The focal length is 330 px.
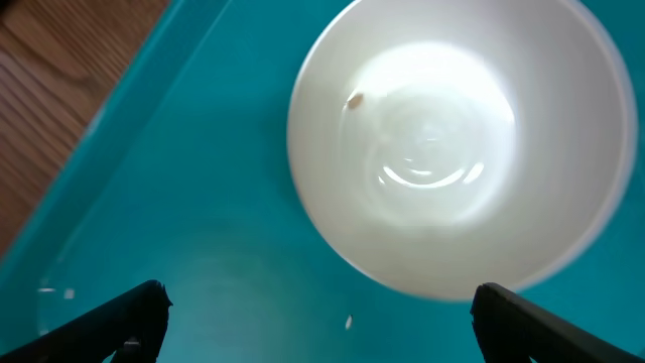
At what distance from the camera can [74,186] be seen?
16.9 centimetres

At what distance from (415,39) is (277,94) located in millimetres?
72

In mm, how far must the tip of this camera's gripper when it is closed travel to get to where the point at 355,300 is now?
84

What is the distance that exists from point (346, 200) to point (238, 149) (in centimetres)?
6.3

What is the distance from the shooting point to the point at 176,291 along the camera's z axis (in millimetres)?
178

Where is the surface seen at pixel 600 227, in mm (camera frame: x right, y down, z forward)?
(139, 23, 161)

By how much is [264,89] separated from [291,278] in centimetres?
10.0

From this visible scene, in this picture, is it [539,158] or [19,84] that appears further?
[19,84]

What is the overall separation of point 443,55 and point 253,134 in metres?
0.101

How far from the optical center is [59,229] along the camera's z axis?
176 mm

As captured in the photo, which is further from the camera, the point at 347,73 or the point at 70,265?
the point at 70,265

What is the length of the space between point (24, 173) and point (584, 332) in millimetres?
252

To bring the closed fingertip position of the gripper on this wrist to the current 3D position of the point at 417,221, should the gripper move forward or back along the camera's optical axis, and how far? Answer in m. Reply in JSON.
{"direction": "forward", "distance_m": 0.067}

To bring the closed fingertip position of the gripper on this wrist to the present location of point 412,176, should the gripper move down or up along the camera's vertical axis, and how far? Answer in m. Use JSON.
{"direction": "up", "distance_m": 0.036}

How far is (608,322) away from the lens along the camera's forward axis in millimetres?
163

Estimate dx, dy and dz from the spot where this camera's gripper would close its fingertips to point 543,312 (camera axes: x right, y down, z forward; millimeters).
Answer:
(51, -5, -22)

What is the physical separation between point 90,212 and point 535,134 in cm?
23.2

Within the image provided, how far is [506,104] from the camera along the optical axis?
0.507ft

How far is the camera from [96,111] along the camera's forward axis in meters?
0.178

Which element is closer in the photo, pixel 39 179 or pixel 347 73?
pixel 347 73

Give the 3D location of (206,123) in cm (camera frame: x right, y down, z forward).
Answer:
(-6.0, -3.0, 17.2)

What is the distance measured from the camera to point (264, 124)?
6.69 inches

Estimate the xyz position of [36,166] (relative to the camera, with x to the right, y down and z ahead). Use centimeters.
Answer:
(-16.0, -0.7, 18.3)

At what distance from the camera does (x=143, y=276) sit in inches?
7.05

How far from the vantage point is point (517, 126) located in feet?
0.505
